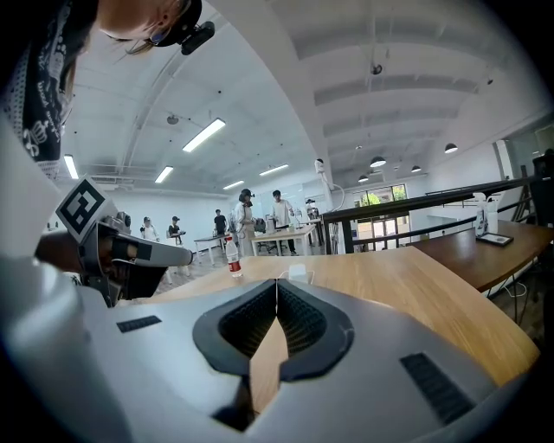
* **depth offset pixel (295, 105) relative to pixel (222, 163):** -3.65 meters
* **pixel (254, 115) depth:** 2.77 meters
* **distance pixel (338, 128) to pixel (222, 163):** 4.34 meters
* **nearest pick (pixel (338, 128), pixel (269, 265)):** pixel (269, 265)
